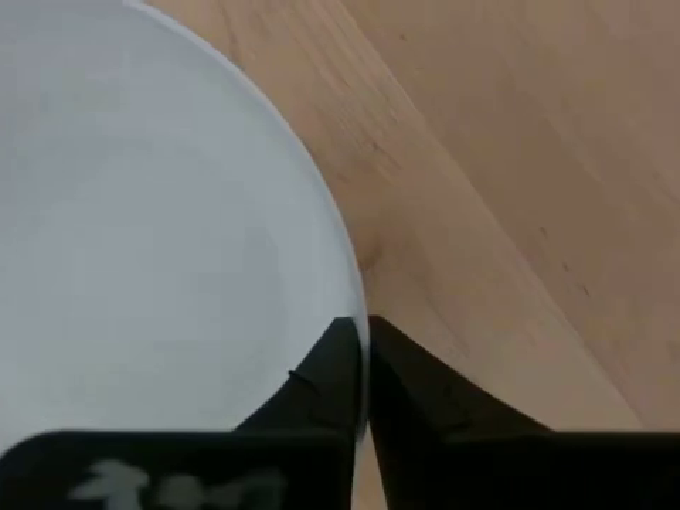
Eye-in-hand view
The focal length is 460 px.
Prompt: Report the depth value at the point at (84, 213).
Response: 13.5 centimeters

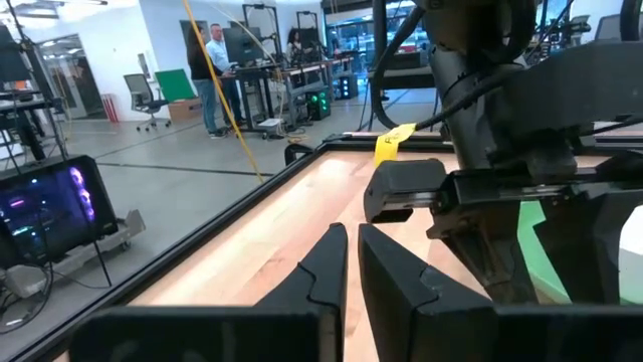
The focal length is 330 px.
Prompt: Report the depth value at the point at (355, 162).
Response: 73.8 centimeters

